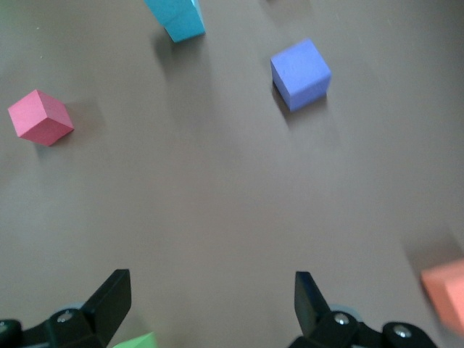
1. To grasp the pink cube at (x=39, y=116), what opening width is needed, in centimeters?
~9.1 centimeters
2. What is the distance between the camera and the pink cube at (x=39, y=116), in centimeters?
~44.8 centimeters
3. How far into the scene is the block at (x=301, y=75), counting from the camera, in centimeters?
~37.3 centimeters
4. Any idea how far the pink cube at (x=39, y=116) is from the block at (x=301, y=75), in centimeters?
~41.3 centimeters
